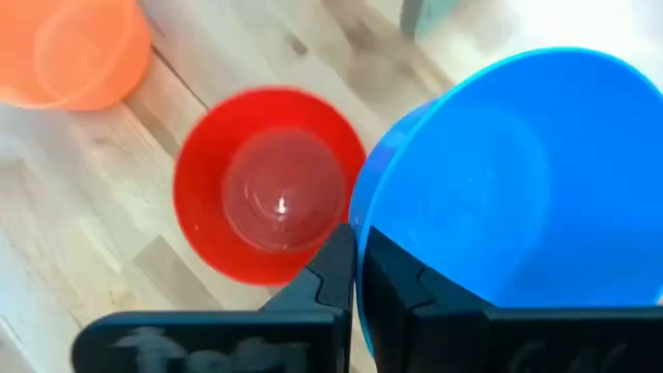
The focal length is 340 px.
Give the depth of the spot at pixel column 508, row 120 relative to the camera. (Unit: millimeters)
It's 135 mm away.

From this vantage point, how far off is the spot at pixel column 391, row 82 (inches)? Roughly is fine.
Roughly 10 in from the viewpoint.

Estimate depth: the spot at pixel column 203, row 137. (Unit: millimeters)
213 mm or so.

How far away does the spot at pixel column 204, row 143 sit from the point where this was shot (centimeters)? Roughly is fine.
Maybe 22 cm.

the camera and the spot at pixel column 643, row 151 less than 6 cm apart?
No

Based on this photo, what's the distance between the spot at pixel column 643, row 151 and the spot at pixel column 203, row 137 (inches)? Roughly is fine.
roughly 8 in

